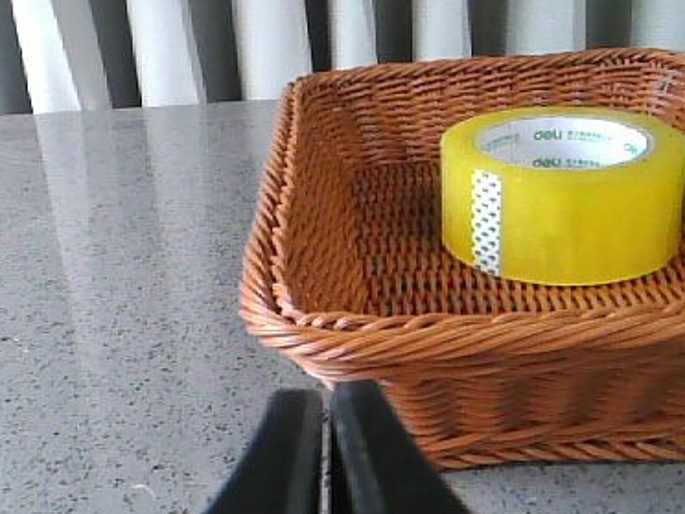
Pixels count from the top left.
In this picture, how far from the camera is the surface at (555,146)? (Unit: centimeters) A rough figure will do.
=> It's roughly 45 centimeters from the lens.
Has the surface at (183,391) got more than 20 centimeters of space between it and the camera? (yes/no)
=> yes
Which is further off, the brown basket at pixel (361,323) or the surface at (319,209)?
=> The surface at (319,209), by depth.
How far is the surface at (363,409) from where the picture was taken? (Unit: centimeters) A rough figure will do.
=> Its depth is about 10 centimeters.
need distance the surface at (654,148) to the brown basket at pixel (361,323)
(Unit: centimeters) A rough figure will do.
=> The distance is about 20 centimeters.
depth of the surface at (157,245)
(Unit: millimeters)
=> That's 507 millimeters.
